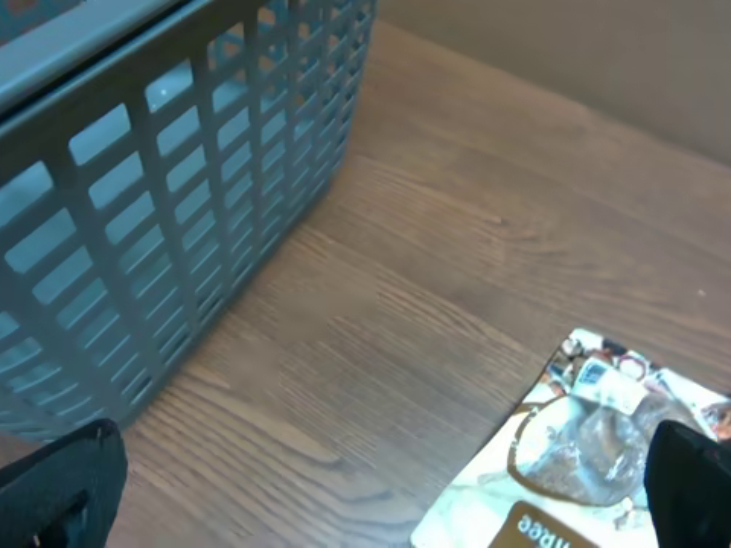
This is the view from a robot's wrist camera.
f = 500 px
Between the spot at pixel column 122, row 466 and the spot at pixel column 346, row 483, what's the distance?
(A) 18.1 centimetres (B) 26.7 centimetres (C) 57.8 centimetres (D) 39.2 centimetres
(B)
In the actual world, the spot at pixel column 439, row 512 is how far from the spot at pixel column 446, row 321?
(A) 30.1 centimetres (B) 15.1 centimetres (C) 120.0 centimetres (D) 60.1 centimetres
(B)
Can you see whether the spot at pixel column 612, row 134 or the spot at pixel column 439, row 512 is farther from the camera?
(A) the spot at pixel column 439, row 512 (B) the spot at pixel column 612, row 134
(B)
Of the two, the spot at pixel column 446, row 321 and the spot at pixel column 14, row 422, which is closest to the camera?
(A) the spot at pixel column 14, row 422 (B) the spot at pixel column 446, row 321
(A)
For this image, is the spot at pixel column 346, row 483 less than 20 centimetres away from the camera?
(A) No (B) Yes
(A)
The spot at pixel column 105, row 183 — depth?
(A) 18.9 centimetres (B) 4.8 centimetres (C) 37.5 centimetres (D) 9.6 centimetres
(A)
What's the depth to the spot at pixel column 122, row 466?
(A) 41.1 centimetres (B) 19.8 centimetres (C) 9.5 centimetres
(C)
